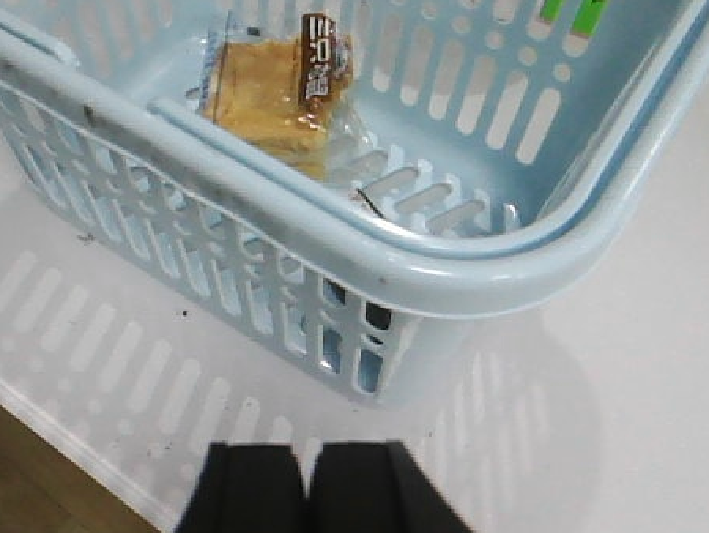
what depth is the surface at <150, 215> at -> 340 mm
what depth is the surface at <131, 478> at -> 362 mm
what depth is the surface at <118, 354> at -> 394 mm
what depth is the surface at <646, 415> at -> 404 mm
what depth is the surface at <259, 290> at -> 358 mm
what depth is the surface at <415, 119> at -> 466 mm
